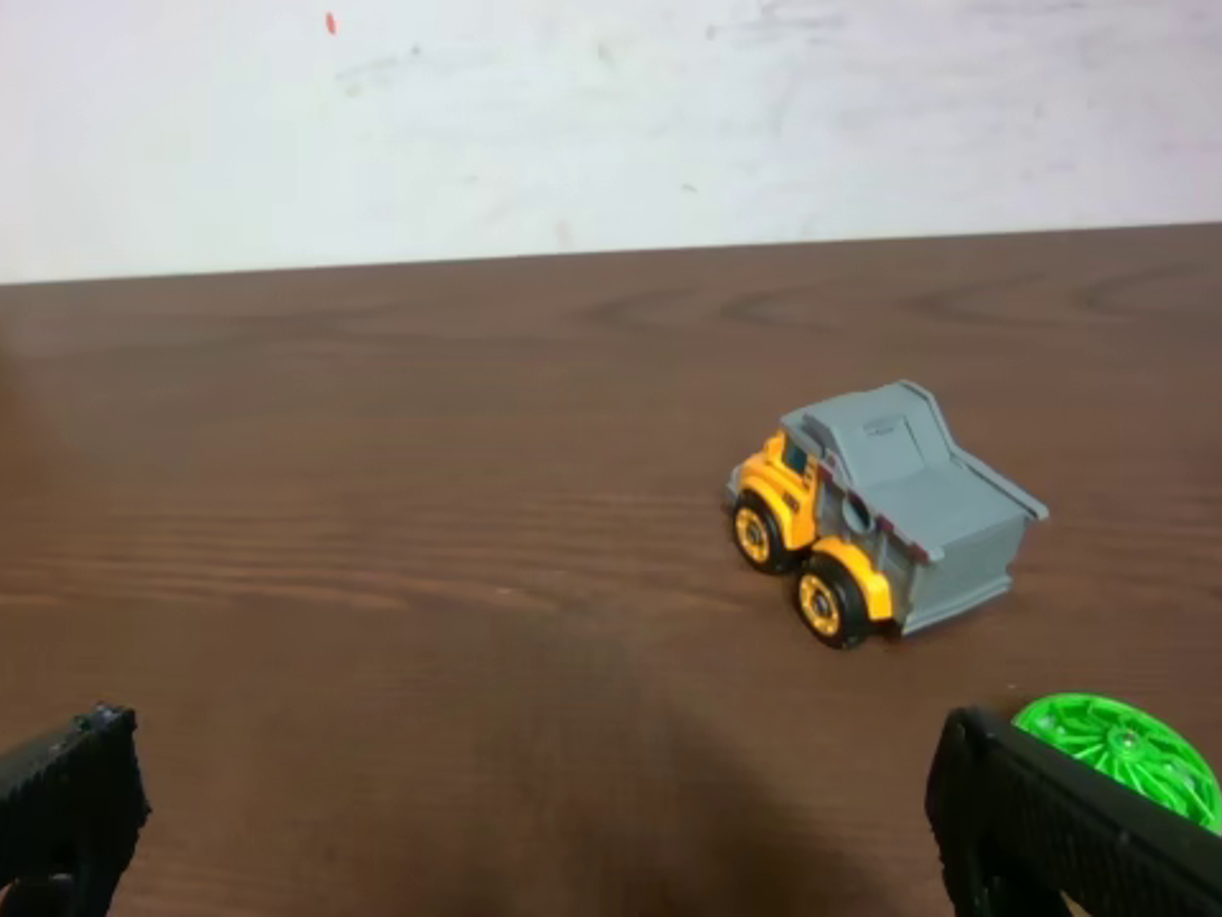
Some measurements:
Operator: When pixel columns are numbered from the left, which object has the smaller column index, the green disc or the truck?
Robot: The truck
Operator: If the truck tows the green disc behind it, which way is the pair heading in the image, right or left?
Robot: Left
Operator: Reading the picture upward from its lower edge, which comes last, the green disc or the truck?
Robot: The truck
